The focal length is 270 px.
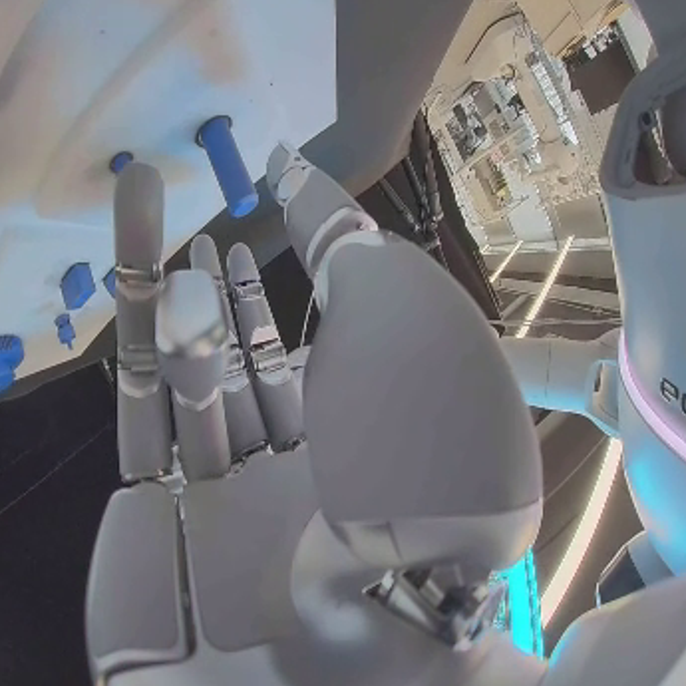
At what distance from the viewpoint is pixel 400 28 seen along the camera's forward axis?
12.8 centimetres

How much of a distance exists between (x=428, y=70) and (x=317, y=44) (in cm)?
17.4

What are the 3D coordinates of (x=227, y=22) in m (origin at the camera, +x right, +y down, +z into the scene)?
(-0.043, -0.096, 0.064)

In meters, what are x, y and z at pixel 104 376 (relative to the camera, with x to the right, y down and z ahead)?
(-0.754, 0.120, 0.651)

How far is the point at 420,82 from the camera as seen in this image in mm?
227

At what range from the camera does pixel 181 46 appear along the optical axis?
0.06 m

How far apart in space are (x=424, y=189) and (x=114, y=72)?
684 millimetres

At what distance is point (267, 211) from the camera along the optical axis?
0.31 meters

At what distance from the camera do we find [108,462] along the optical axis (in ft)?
1.95

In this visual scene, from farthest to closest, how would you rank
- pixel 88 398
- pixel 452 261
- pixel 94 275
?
pixel 452 261 > pixel 88 398 > pixel 94 275

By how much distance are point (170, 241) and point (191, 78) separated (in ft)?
0.47

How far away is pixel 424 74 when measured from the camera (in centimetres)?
21.2

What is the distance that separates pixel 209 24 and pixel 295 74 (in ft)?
0.22

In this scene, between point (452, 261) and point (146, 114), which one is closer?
point (146, 114)

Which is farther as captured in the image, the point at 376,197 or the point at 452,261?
the point at 452,261

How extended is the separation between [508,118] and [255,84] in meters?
3.67

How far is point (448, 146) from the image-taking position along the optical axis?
119.61 inches

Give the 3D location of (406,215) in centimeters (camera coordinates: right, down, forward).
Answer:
(16.5, -25.4, 63.7)

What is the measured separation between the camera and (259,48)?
8.6 cm

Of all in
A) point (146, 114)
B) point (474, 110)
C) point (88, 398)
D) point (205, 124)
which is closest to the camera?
point (146, 114)

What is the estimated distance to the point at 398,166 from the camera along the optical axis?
2.162ft

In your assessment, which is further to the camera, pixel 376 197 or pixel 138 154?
pixel 376 197

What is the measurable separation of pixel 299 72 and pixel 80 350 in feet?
1.17
